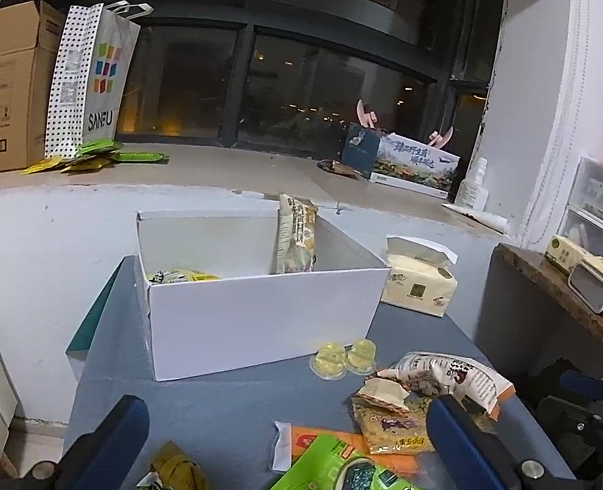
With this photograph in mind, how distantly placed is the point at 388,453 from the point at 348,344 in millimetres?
192

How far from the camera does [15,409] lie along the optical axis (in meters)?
0.601

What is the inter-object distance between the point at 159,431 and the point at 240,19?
3.504 ft

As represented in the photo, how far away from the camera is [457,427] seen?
3.17 inches

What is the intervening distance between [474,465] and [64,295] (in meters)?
0.694

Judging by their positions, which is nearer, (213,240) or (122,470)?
(122,470)

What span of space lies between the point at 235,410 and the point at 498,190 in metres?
0.913

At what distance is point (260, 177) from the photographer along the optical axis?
692 mm

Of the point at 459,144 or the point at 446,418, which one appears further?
the point at 459,144

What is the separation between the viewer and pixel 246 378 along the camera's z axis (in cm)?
34.3

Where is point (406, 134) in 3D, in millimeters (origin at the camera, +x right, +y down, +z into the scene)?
(391, -426, 1186)

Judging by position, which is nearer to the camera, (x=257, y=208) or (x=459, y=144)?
(x=257, y=208)

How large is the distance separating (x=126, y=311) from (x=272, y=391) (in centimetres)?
22.8

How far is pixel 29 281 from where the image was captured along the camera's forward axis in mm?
502

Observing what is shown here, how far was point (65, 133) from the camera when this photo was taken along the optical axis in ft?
2.060

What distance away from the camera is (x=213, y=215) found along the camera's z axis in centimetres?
47.9

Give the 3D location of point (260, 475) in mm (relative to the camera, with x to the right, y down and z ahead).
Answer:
(-35, 194, 236)

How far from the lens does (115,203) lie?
508 mm

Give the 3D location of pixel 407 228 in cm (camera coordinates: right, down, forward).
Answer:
(22.1, -3.9, 67.9)

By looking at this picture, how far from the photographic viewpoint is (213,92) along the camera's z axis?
973 millimetres

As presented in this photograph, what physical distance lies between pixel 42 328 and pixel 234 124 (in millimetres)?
796

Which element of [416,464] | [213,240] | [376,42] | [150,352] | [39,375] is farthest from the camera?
[376,42]

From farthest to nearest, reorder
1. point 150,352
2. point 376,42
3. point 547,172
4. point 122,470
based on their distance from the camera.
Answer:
point 376,42
point 547,172
point 150,352
point 122,470
